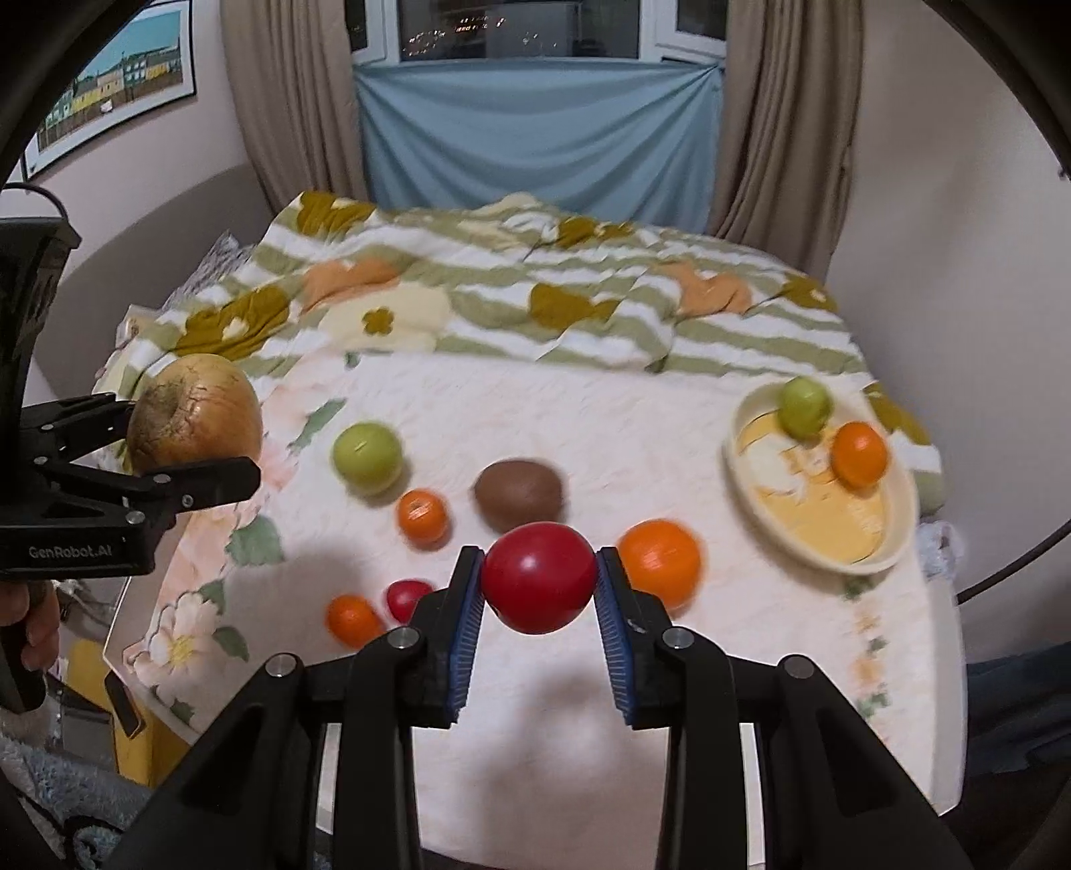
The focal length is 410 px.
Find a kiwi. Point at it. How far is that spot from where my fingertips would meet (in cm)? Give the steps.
Where the fingertips would meet: at (540, 570), depth ≈ 12.9 cm
Kiwi: at (519, 492), depth ≈ 25.9 cm
Ahead = object depth - fingertip depth = 25.9 - 12.9 = 13.0 cm
Right of the fingertips ≈ -1.2 cm
Down from the fingertips ≈ -1.4 cm
Distance = √(ahead² + right² + down²) = √(13.0² + (-1.2)² + (-1.4)²) = 13.1 cm
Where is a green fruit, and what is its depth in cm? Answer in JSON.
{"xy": [805, 405], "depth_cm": 29.7}
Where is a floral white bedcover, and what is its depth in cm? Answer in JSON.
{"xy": [603, 429], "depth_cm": 34.1}
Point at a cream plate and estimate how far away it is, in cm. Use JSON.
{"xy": [824, 523], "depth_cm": 26.9}
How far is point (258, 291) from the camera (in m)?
0.787
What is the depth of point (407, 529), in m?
0.259
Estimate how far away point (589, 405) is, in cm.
35.8
